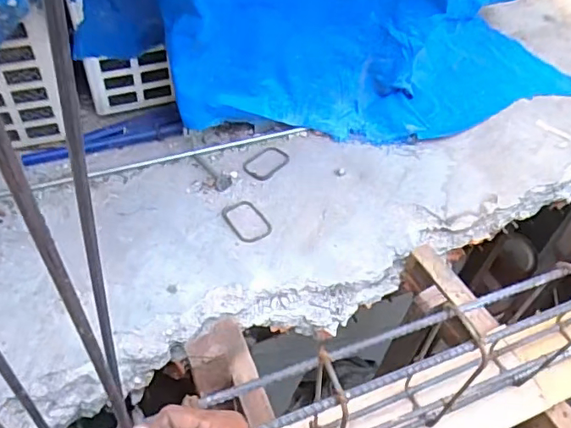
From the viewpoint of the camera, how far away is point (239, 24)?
1.215 metres

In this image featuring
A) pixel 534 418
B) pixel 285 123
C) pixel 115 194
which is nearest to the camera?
pixel 534 418

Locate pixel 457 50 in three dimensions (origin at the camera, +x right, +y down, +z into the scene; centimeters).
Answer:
(59.7, -56.7, 182.1)

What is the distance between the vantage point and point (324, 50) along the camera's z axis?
1397 millimetres

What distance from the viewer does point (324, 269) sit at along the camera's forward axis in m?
1.213

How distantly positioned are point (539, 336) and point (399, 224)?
41.8 centimetres

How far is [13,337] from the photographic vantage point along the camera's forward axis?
107.9 cm

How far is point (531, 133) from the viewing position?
1569 millimetres

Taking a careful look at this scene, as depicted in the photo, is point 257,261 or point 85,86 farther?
point 85,86

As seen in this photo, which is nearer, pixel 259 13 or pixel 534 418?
pixel 534 418

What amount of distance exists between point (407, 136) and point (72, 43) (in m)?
0.923

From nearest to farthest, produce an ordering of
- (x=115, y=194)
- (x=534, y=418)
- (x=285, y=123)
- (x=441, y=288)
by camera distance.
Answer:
(x=534, y=418), (x=441, y=288), (x=115, y=194), (x=285, y=123)

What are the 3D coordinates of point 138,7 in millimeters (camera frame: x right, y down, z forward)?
(-362, -511, 1297)

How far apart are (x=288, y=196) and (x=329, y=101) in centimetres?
33.7

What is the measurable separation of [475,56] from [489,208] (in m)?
0.711

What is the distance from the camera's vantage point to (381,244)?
1.270 meters

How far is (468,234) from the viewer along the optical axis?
1.353 meters

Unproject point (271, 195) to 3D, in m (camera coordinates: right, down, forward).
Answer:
(-0.036, -0.047, 1.355)

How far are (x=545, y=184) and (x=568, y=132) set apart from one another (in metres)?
0.255

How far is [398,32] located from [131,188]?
823mm

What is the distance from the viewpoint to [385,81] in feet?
4.953

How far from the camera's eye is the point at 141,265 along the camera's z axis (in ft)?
3.927

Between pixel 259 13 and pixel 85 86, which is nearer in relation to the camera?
pixel 259 13
